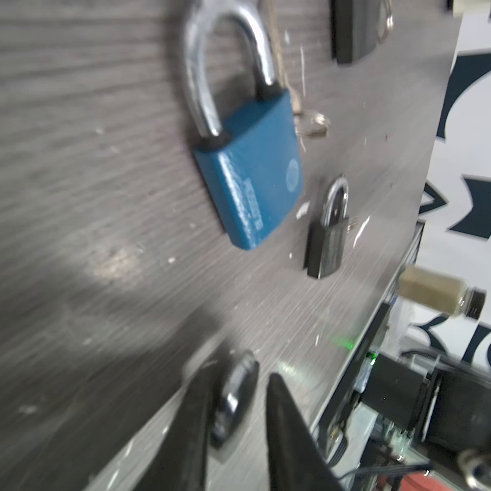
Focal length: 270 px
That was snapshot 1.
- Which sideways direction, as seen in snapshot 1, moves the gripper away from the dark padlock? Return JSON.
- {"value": "left"}
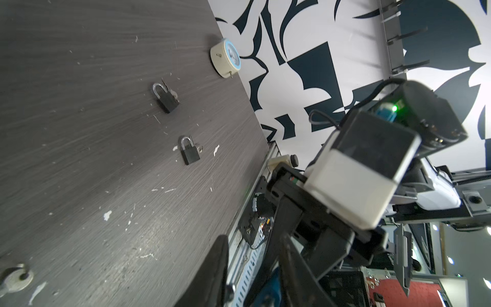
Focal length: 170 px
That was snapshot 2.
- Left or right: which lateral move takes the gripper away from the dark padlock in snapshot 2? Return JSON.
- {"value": "right"}
